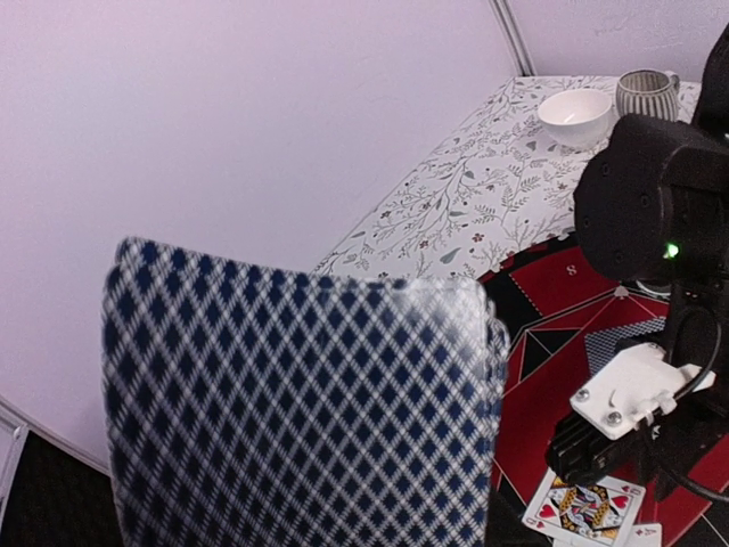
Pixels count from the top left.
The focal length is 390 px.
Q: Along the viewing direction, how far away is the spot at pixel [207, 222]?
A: The spot at pixel [207, 222] lies at roughly 52.3 centimeters from the camera.
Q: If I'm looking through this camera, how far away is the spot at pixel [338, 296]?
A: From where the picture was taken, the spot at pixel [338, 296] is about 5.8 centimeters away.
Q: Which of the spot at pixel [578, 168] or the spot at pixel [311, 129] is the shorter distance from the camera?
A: Weighing the spot at pixel [578, 168] against the spot at pixel [311, 129] for camera distance, the nearer is the spot at pixel [578, 168].
